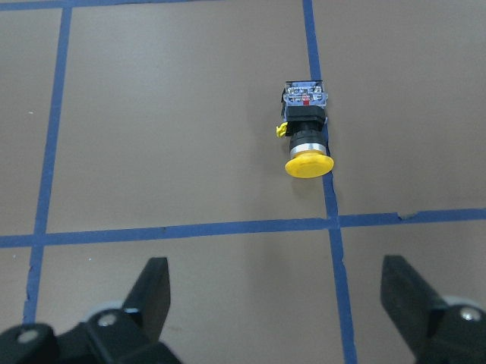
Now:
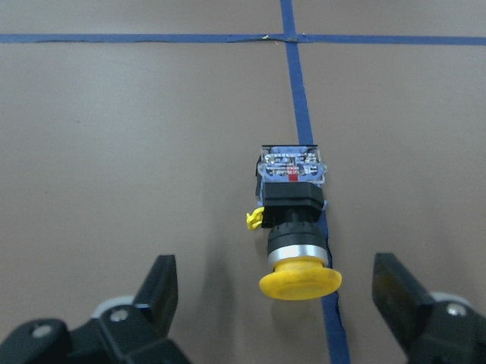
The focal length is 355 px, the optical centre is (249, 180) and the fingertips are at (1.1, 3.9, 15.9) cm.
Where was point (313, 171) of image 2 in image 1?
[319, 98]
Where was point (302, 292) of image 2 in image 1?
[310, 171]
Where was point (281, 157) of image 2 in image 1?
[298, 89]
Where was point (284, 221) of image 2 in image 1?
[300, 130]
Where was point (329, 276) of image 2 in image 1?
[325, 160]
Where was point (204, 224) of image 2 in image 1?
[248, 134]
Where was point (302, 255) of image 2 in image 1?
[310, 149]
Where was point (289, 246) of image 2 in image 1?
[302, 144]
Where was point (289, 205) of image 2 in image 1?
[303, 120]
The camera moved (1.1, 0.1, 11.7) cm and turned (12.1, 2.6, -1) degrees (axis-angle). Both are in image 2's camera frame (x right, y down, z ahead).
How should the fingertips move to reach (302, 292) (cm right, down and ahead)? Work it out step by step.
Same point in image 1: (310, 171)
Lens distortion: small
Corrected for the turn = (310, 171) rotated by (-12.1, -2.6, 1) degrees = (294, 248)
Shift in y = 248 - 292 = -44 px
Pixels from centre = 248 - 180 = 68 px
Depth = (focal length · move down - pixels from centre · move ahead) / shift = (355 · 0.1 - 68 · 11.7) / (-44) = (35.5 - 795.6) / (-44) = -760.1 / (-44) = 17.3 cm
Right of the camera = (x - centre x) · depth / focal length = (302 - 249) · 17.3 / 355 = 2.6 cm
Down from the camera = (y - centre y) · depth / focal length = (292 - 180) · 17.3 / 355 = 5.5 cm
Offset = (right, down, depth) - fingertips = (2.6, 5.5, 17.3) - (1.1, 3.9, 15.9) = (1.5, 1.6, 1.4) cm
Would closing now pinch that exact spot? no
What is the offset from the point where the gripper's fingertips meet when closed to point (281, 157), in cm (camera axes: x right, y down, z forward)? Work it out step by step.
Same point in image 1: (298, 89)
Lens distortion: small
Corrected for the turn = (298, 89) rotated by (-12.1, -2.6, 1) degrees = (281, 167)
Shift in y = 167 - 157 = 10 px
Pixels from centre = 167 - 180 = -13 px
Depth = (focal length · move down - pixels from centre · move ahead) / shift = (355 · 0.1 - (-13) · 11.7) / 10 = (35.5 - (-152.1)) / 10 = 187.6 / 10 = 18.8 cm
Right of the camera = (x - centre x) · depth / focal length = (281 - 249) · 18.8 / 355 = 1.7 cm
Down from the camera = (y - centre y) · depth / focal length = (157 - 180) · 18.8 / 355 = -1.2 cm
Offset = (right, down, depth) - fingertips = (1.7, -1.2, 18.8) - (1.1, 3.9, 15.9) = (0.6, -5.1, 2.9) cm
Would closing now pinch that exact spot? no
